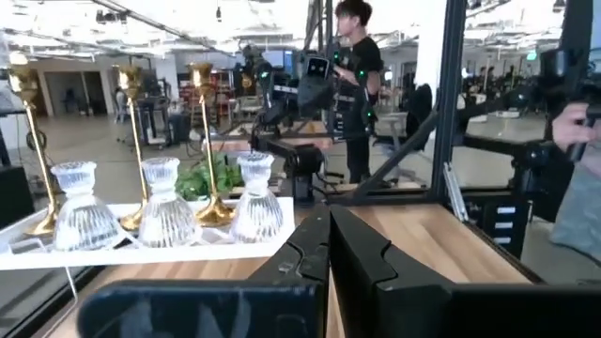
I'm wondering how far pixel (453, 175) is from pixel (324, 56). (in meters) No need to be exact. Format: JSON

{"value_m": 0.4}

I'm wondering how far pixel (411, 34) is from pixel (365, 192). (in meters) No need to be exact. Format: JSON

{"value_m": 4.0}

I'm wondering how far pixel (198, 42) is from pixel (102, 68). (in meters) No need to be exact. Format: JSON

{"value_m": 1.7}

